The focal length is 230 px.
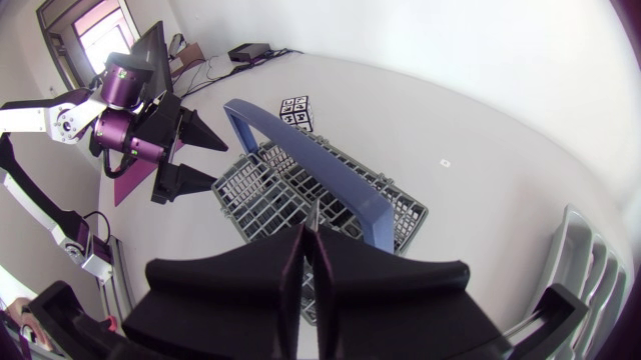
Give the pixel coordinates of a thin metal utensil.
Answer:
(315, 212)

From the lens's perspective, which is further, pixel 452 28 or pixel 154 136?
pixel 452 28

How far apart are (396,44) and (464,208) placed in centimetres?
49.9

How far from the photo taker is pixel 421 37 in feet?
1.589

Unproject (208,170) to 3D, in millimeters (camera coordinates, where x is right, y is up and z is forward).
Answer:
(-236, -5, 488)

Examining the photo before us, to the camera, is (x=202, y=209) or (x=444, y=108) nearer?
(x=202, y=209)

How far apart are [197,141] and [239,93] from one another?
46.9cm

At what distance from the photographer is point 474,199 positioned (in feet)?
0.994

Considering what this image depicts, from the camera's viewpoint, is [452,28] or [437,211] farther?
[452,28]

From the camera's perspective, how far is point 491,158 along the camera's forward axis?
343 millimetres

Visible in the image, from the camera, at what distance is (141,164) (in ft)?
1.939

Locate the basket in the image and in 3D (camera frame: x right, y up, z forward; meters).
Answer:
[290, 195], at (-0.021, -0.028, 0.231)

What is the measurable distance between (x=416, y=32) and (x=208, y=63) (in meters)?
1.168

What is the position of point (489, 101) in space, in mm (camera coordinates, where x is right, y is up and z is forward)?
(466, 176, 443)

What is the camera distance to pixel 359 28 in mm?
610

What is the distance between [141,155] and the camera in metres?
0.228

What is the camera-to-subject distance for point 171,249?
0.360 metres

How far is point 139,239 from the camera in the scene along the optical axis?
39.1 centimetres

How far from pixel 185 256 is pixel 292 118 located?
0.348 m
